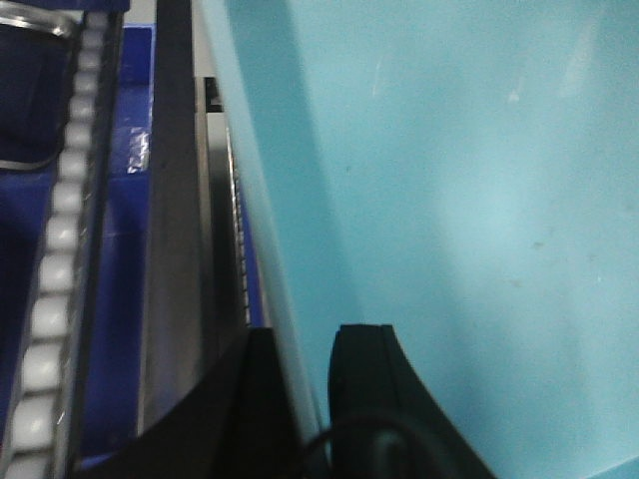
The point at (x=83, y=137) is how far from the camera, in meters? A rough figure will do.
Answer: 0.46 m or so.
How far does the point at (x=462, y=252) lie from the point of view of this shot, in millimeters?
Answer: It's 195 mm away.
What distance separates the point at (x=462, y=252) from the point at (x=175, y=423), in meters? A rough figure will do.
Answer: 0.15 m or so.
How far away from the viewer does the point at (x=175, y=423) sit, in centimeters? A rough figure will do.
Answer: That's 7 cm.
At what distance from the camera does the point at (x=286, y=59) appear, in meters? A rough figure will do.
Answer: Roughly 0.19 m from the viewpoint.
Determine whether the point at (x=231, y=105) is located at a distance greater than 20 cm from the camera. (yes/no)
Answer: no
